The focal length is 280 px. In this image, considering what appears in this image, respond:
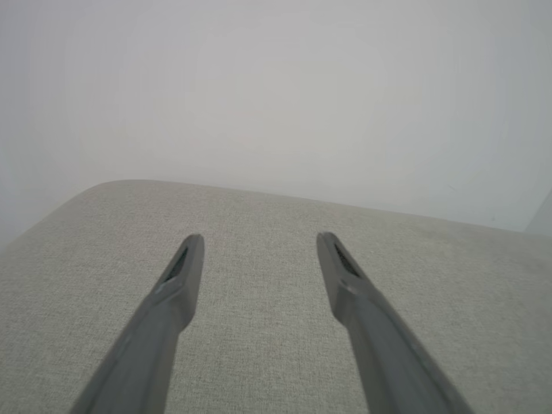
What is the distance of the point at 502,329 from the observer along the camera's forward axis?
11.43 inches

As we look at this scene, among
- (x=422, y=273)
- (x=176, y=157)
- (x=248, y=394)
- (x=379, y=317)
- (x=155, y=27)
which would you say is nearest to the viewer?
(x=379, y=317)

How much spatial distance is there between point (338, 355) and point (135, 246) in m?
0.245

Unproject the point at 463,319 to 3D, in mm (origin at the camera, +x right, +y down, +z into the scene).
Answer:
(189, 115, 293)

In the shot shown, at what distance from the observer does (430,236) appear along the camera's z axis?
17.33 inches

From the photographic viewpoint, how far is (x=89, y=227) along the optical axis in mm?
356

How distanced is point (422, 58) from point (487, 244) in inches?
14.30

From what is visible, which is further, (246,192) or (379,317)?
(246,192)

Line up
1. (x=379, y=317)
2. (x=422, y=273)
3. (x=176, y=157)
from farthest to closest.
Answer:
(x=176, y=157)
(x=422, y=273)
(x=379, y=317)

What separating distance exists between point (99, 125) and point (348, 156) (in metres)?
0.566

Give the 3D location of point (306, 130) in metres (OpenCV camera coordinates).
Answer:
(0.067, -0.169, 0.622)

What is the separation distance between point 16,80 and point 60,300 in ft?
1.883

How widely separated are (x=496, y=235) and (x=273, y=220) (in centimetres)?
38.9

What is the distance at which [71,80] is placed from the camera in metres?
0.547

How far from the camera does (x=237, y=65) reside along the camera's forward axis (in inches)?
21.31

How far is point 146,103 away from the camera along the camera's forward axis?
582mm

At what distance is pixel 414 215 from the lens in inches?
20.06

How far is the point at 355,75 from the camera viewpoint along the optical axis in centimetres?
55.7

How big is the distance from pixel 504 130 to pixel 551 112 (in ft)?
0.349

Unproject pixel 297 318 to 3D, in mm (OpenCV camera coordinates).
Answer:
(20, 103, 265)

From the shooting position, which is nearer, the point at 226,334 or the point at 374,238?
the point at 226,334

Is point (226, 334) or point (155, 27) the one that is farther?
point (155, 27)

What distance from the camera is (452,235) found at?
0.459m
